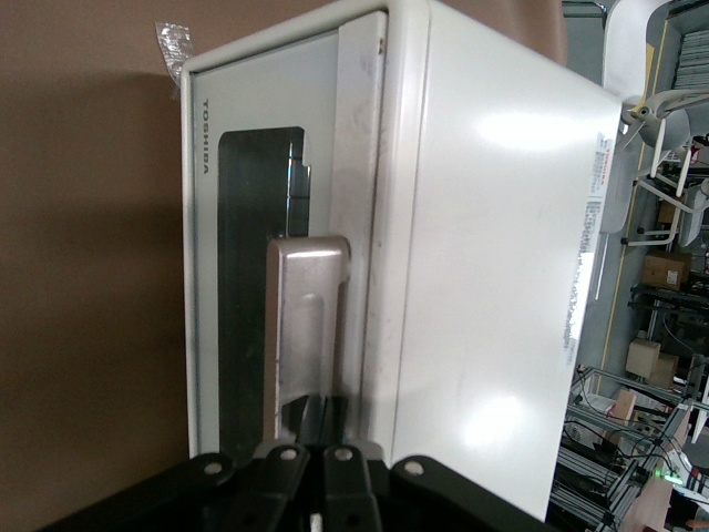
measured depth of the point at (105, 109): 255 mm
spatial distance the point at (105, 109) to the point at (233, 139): 102 mm
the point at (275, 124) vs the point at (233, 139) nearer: the point at (275, 124)
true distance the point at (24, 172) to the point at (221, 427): 183 mm
